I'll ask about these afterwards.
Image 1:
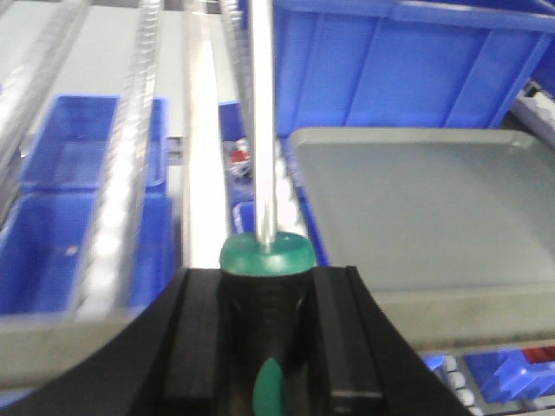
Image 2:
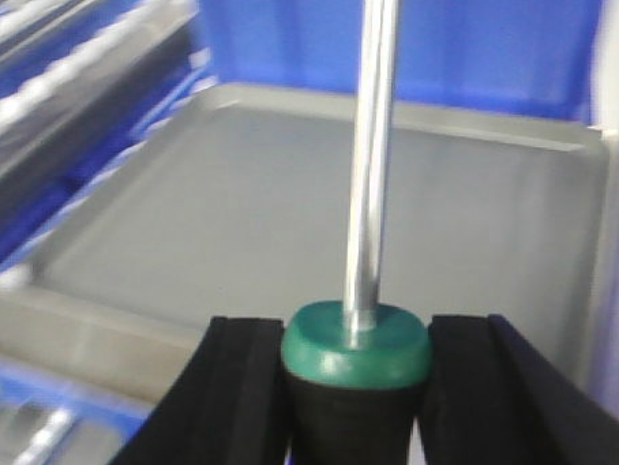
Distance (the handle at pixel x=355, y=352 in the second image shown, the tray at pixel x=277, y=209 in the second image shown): 379 mm.
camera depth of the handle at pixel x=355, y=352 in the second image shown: 106 mm.
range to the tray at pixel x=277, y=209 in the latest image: 482 mm.
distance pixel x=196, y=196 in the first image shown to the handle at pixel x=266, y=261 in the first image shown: 307 mm.
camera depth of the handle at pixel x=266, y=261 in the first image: 103 mm.
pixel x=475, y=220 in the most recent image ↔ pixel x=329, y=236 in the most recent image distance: 99 mm.
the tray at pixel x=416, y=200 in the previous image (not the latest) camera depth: 465 mm.
